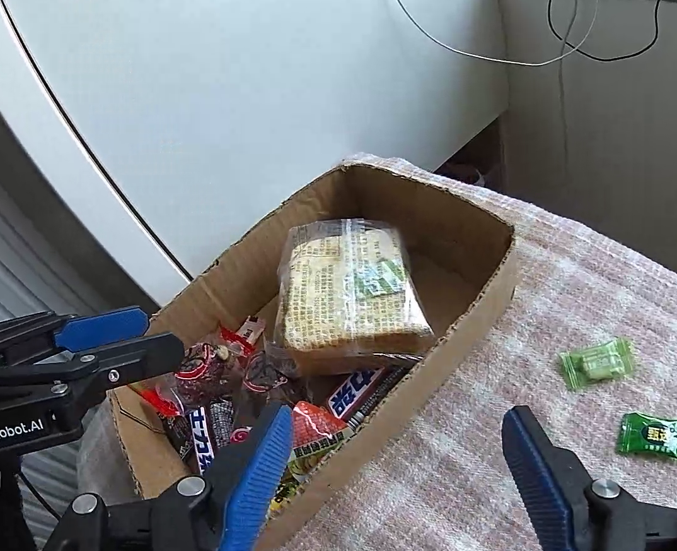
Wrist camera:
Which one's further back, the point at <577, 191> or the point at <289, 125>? point at <577, 191>
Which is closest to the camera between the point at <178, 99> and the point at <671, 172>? point at <178, 99>
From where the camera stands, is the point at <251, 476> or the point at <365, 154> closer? point at <251, 476>
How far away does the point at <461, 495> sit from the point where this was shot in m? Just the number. 0.181
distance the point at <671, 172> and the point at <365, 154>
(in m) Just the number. 0.489
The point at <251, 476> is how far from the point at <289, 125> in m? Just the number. 0.366
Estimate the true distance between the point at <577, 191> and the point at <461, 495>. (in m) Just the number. 0.643
